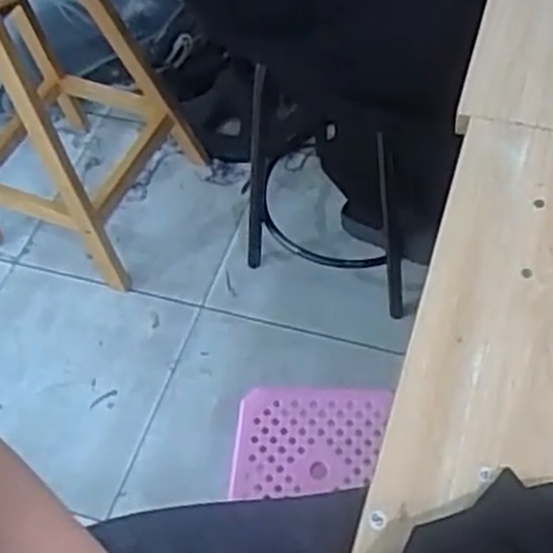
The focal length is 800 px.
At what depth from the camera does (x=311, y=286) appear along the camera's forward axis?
59.14 inches

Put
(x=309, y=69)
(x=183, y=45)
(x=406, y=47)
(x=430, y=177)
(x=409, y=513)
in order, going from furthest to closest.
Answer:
1. (x=183, y=45)
2. (x=430, y=177)
3. (x=309, y=69)
4. (x=406, y=47)
5. (x=409, y=513)

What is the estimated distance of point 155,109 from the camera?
1.542m

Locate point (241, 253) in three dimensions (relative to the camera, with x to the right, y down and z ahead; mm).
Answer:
(-64, -46, 1537)

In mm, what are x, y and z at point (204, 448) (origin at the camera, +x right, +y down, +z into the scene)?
(-114, 277, 1363)

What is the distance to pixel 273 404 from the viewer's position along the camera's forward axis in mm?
1121

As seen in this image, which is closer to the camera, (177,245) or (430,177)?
(430,177)

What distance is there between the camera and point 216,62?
1.751m

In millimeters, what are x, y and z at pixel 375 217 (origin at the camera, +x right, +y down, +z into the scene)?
(166, -99, 1332)

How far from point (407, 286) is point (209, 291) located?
36.1 cm

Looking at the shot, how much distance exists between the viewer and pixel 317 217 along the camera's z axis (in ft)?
5.270

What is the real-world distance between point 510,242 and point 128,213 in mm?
1130

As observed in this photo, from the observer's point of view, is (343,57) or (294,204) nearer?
(343,57)

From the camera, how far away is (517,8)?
2.423 feet

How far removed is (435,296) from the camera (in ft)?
1.916

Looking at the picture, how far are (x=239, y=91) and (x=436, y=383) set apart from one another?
3.982ft

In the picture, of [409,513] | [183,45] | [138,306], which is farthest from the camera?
[183,45]

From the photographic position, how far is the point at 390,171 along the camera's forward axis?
44.67 inches

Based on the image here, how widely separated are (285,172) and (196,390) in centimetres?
48.0

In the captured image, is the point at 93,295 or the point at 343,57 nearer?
the point at 343,57

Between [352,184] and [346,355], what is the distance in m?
0.299

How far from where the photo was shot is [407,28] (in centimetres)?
82.8

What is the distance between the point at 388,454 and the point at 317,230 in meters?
1.079
